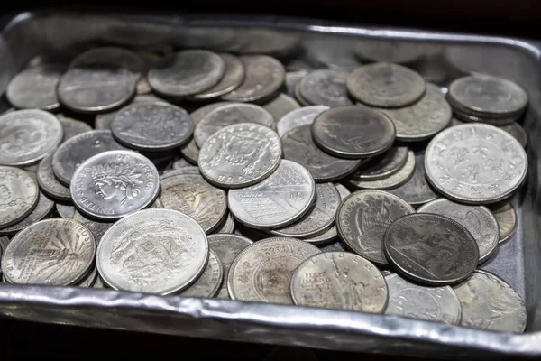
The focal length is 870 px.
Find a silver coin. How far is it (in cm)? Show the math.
Location: (152, 252)
Edge pixels: (96, 259), (207, 245)
Size in pixels = sqrt((207 - 96)^2 + (259 - 245)^2) = 112 px
Real size ≈ 3.9 cm
Depth = focal length * real size / size in pixels = 870 * 3.9 / 112 = 30.3 cm
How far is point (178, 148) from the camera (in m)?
0.344
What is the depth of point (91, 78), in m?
0.367
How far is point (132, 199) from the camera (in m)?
0.318
